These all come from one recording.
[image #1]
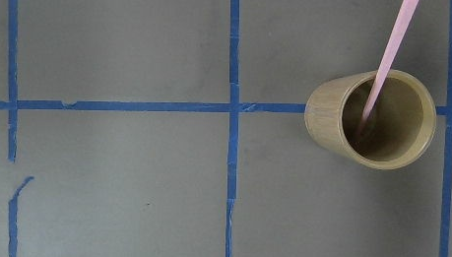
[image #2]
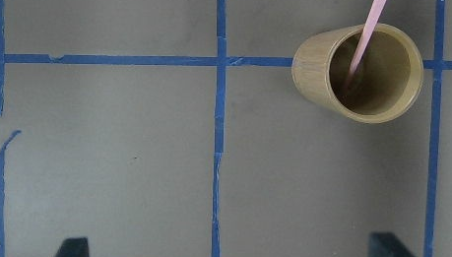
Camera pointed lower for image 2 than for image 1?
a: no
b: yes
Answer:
b
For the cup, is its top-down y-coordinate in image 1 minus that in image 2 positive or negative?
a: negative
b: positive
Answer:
b
